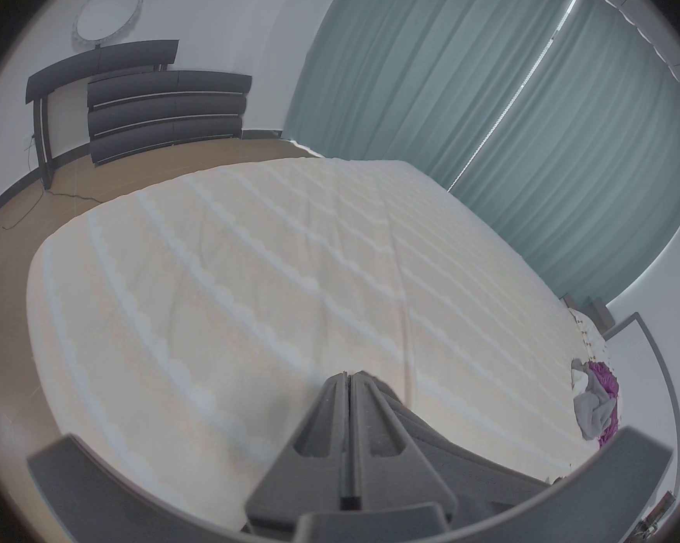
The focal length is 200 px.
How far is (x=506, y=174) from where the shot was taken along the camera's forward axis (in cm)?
100.0

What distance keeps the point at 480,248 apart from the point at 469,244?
80 mm

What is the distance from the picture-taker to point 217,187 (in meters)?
0.274

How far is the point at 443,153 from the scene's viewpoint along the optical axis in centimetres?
118.2

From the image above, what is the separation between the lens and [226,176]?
299 mm

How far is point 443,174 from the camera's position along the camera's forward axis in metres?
1.252

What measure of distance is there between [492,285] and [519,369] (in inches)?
9.29

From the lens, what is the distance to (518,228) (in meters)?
1.099

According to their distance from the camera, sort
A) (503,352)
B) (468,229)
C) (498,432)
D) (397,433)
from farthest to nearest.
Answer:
(468,229)
(503,352)
(498,432)
(397,433)

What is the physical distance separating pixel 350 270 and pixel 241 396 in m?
0.191

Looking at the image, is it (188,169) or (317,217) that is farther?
(188,169)

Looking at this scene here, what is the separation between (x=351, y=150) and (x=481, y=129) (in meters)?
1.011

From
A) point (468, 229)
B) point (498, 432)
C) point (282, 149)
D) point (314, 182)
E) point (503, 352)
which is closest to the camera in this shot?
point (498, 432)

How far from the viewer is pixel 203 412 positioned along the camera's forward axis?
0.110 m

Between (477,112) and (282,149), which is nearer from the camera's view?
(477,112)

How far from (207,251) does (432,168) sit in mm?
1528

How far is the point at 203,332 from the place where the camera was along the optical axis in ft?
0.493

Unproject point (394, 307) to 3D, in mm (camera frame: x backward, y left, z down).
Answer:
(-253, -71, 47)

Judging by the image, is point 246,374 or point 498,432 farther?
point 498,432

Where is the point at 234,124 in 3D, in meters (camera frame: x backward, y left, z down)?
(-1.378, 0.906, -1.246)

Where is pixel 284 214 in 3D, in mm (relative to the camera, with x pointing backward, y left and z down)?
(-296, 85, -87)

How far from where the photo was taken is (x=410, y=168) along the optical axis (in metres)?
1.037

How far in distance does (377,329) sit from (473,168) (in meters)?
1.463
